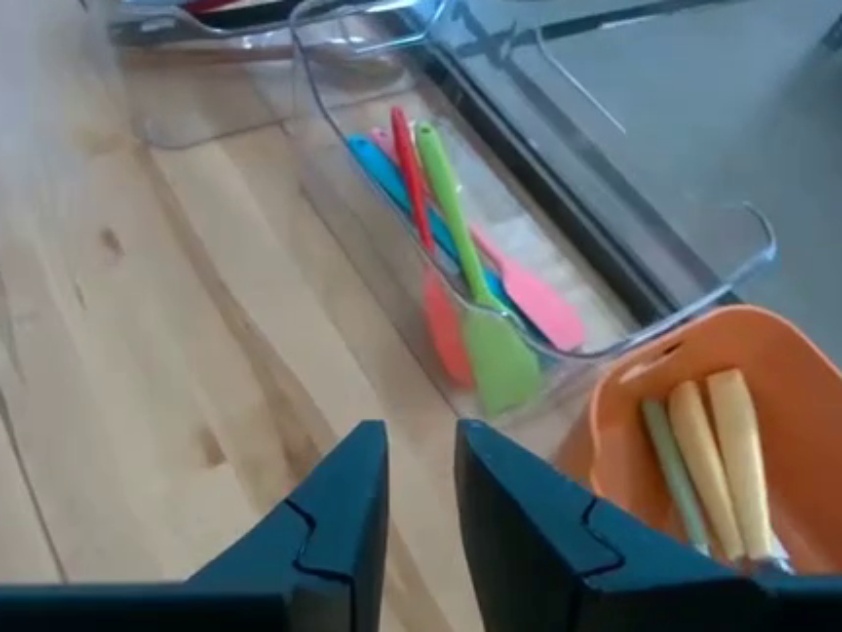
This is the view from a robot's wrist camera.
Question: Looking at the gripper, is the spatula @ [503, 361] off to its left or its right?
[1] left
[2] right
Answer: 2

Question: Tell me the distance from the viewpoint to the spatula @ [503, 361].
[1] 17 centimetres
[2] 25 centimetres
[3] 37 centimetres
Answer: 3

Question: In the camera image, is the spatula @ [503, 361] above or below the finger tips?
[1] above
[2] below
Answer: 1

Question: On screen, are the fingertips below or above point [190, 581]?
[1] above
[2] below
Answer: 1

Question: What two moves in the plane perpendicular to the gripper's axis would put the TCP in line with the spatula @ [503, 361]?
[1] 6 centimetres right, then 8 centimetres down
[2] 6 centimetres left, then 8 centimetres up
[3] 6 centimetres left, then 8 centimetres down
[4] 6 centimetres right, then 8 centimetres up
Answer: 1

